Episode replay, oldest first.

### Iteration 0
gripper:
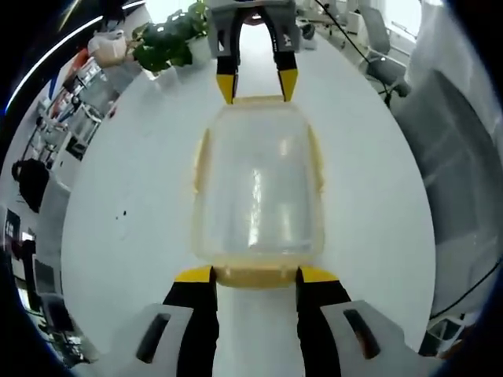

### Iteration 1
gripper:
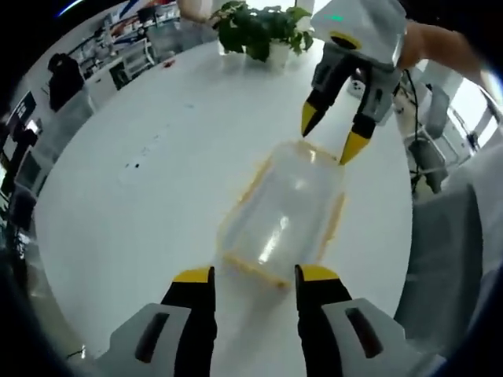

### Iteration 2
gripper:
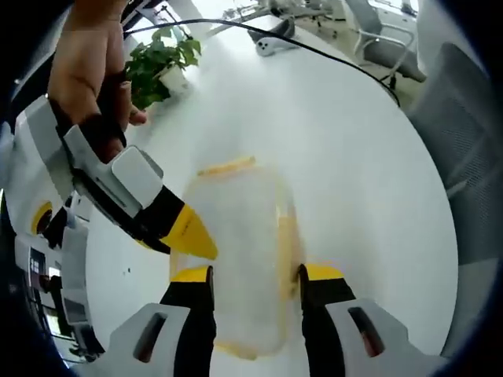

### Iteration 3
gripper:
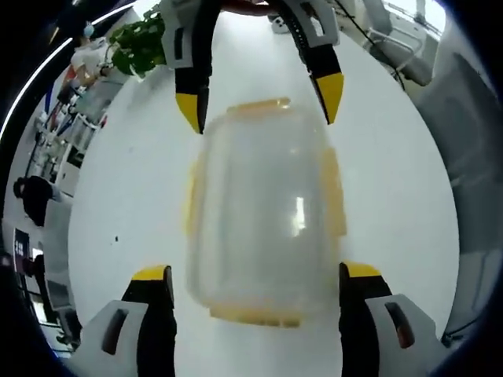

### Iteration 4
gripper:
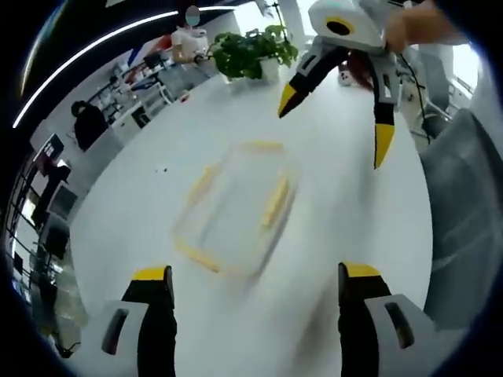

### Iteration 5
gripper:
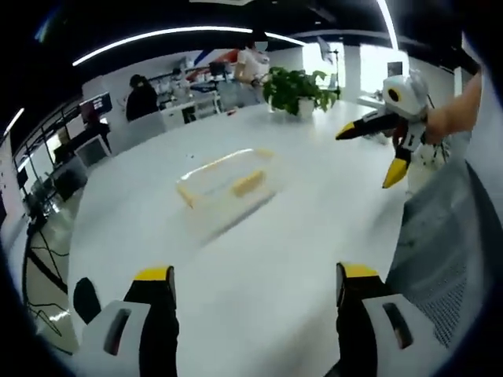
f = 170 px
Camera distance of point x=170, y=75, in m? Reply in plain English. That's 3.388 metres.
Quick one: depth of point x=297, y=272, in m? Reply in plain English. Roughly 0.198 metres from the viewpoint.
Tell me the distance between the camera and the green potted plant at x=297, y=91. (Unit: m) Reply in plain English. 0.655 metres.
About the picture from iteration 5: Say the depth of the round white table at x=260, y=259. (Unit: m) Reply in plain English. 0.220 metres, roughly.
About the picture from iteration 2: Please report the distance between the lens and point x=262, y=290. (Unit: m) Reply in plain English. Roughly 0.166 metres.
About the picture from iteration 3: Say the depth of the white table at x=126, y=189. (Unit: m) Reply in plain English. 0.261 metres, roughly.
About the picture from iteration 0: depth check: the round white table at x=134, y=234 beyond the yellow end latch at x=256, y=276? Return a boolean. true
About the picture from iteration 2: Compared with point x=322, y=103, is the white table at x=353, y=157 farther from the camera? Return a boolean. false
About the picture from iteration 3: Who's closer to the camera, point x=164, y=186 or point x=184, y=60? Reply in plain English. Pretty sure it's point x=184, y=60.
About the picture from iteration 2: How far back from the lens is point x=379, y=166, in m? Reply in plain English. The depth is 0.168 metres.
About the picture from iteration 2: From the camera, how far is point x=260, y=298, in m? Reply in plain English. About 0.163 metres from the camera.
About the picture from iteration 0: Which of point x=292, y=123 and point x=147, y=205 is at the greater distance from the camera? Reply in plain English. Point x=147, y=205.
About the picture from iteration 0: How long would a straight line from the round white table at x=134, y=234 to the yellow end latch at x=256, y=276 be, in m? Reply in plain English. 0.271 metres
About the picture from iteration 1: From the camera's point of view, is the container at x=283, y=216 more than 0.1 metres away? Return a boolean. true
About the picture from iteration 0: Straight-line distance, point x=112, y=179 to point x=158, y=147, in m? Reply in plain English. Just about 0.180 metres.
